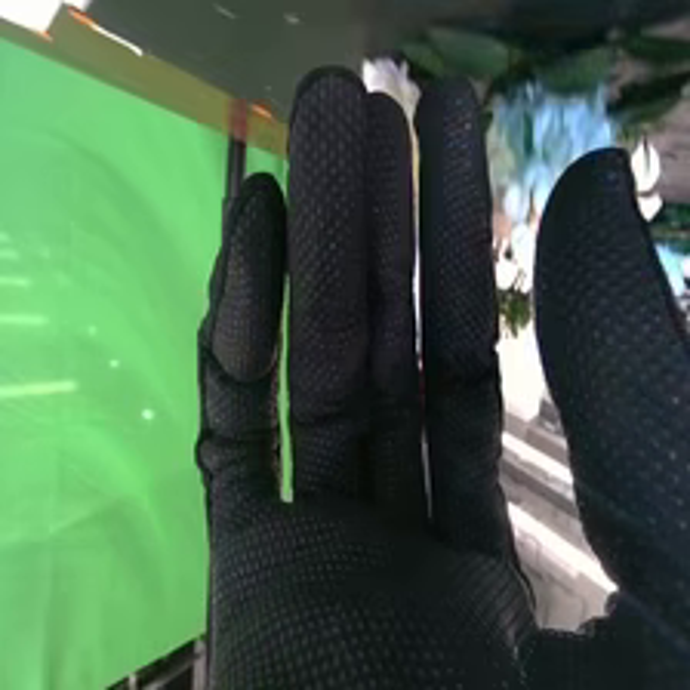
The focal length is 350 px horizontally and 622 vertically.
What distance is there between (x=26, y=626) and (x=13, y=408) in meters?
0.340

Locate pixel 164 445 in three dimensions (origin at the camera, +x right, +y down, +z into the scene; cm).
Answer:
(-57.8, 18.1, 109.0)

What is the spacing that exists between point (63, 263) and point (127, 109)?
0.284 m

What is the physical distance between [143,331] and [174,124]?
35.8 cm

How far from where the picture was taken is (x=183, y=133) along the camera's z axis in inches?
41.35

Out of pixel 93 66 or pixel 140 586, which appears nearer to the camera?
pixel 93 66

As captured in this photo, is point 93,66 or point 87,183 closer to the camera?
point 93,66

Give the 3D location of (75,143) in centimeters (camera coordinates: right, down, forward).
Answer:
(-69.3, -28.5, 87.5)

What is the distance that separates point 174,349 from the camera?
1089 mm

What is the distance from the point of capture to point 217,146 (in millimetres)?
1124

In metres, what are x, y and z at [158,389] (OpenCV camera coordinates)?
(-0.585, 0.081, 1.066)

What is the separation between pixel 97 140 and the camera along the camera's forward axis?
906 millimetres

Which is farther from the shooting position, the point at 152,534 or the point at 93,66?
the point at 152,534

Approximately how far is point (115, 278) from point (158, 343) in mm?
154

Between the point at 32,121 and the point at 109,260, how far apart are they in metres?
0.233

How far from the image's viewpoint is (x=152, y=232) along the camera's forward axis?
3.349 ft

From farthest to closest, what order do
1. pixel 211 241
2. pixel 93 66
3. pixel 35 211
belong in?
pixel 211 241, pixel 35 211, pixel 93 66

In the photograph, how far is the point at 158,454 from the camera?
3.542ft

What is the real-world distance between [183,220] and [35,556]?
639mm

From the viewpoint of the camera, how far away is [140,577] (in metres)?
1.068

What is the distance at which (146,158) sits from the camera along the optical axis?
991 mm

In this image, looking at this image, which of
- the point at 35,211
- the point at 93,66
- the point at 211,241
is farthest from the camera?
the point at 211,241

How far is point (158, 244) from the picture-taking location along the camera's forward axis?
1035 millimetres
